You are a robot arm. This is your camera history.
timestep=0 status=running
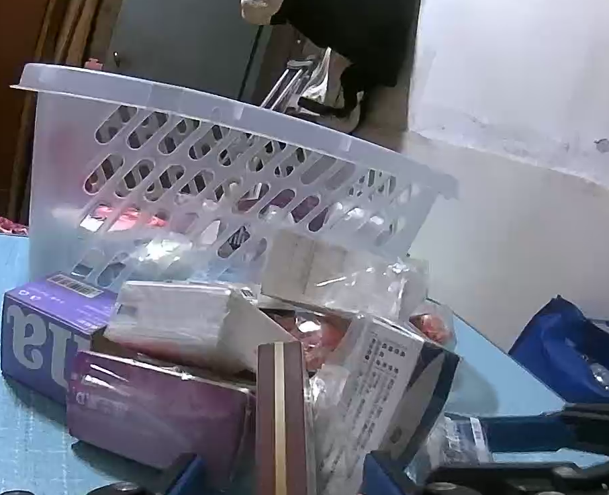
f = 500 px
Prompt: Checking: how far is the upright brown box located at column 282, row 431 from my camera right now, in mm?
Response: Somewhere near 139 millimeters.

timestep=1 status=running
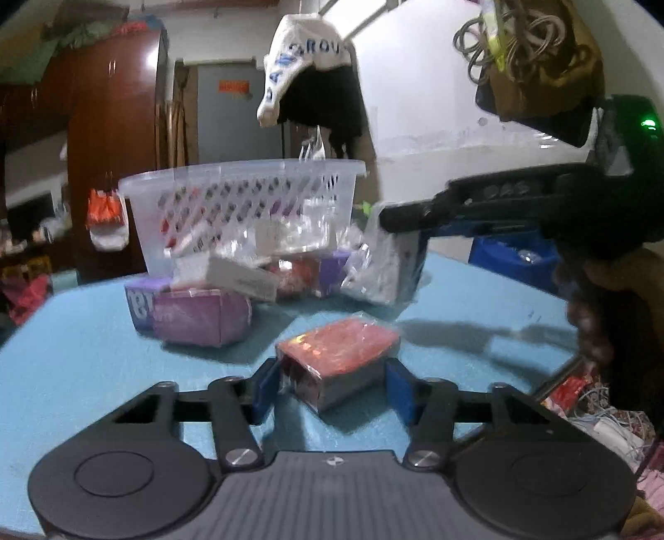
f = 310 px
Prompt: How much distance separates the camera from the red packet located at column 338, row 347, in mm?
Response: The red packet located at column 338, row 347 sits about 148 millimeters away.

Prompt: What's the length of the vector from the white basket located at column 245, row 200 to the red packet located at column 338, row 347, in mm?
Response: The distance is about 211 millimeters.

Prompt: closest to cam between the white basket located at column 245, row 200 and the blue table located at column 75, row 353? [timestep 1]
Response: It's the blue table.

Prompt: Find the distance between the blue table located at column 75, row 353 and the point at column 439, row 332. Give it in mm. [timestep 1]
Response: approx 293 millimeters

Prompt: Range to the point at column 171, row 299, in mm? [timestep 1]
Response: Looks like 194 millimeters.

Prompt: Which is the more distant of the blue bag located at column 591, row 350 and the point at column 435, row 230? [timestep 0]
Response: Farther: the point at column 435, row 230

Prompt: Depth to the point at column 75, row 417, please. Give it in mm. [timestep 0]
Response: Around 156 millimeters.

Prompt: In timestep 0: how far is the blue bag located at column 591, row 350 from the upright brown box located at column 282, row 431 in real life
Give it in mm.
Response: I'd say 732 millimeters.

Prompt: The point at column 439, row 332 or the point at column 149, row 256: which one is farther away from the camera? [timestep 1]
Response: That would be the point at column 149, row 256.

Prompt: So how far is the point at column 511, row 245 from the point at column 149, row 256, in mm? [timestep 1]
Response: Straight line: 758 millimeters.

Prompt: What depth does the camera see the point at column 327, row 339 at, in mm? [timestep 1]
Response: About 154 millimeters.

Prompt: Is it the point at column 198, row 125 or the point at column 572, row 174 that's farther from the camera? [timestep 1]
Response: The point at column 198, row 125 is the more distant one.

